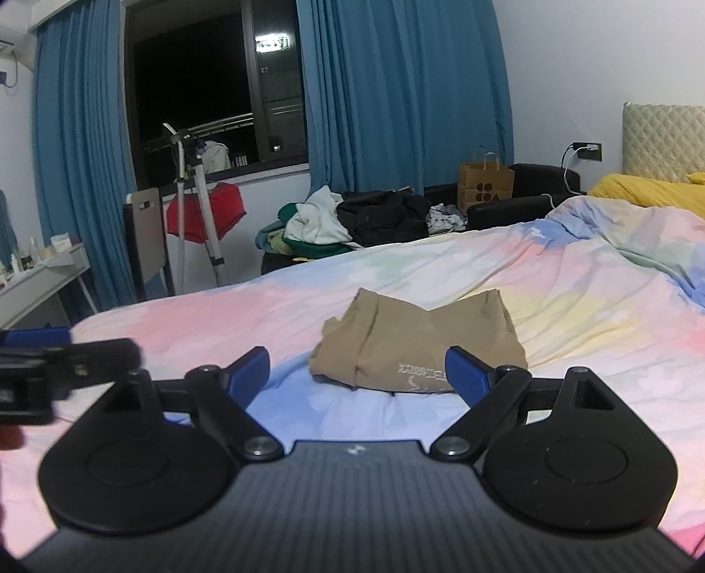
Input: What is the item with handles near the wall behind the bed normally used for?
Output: It is a bag, normally used for carrying things such as shopping.
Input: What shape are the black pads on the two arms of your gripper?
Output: They are rounded, roughly like discs.
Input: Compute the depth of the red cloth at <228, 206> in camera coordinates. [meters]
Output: 1.43 metres.
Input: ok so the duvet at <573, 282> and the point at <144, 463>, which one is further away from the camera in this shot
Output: The duvet at <573, 282>.
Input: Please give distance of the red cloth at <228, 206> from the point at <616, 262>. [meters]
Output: 1.50 metres.
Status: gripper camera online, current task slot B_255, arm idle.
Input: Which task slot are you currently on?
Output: Task slot B_255.
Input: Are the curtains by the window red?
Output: No, they're blue.
